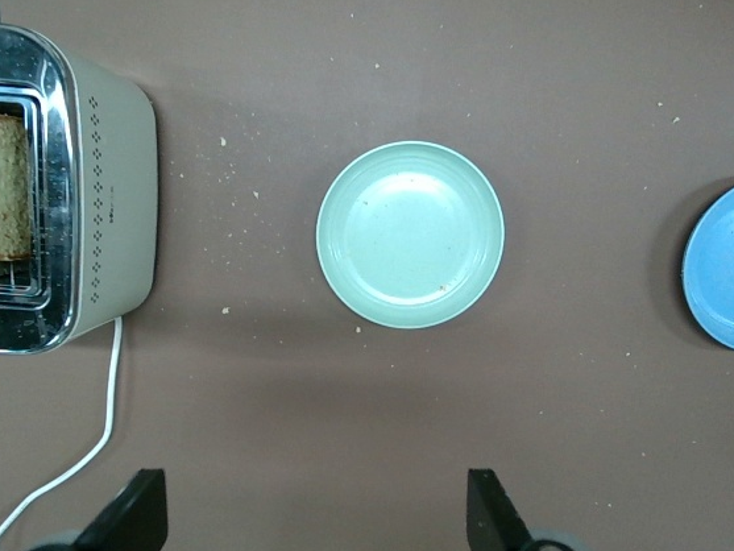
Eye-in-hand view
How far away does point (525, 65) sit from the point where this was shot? Maybe 54.5 centimeters.
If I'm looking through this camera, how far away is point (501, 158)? 55.9 centimeters from the camera.
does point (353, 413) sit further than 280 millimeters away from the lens Yes.
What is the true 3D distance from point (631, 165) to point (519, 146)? That's roughly 12.5 centimeters.
